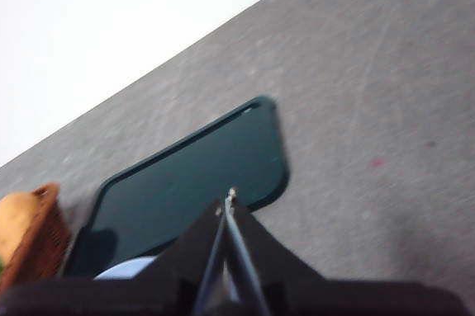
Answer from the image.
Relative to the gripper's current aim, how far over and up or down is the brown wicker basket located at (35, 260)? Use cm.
left 19.6, down 18.8
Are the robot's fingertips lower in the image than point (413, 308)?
no
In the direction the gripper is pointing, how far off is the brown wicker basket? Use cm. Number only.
20.9
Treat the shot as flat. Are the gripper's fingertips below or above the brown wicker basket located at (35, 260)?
above
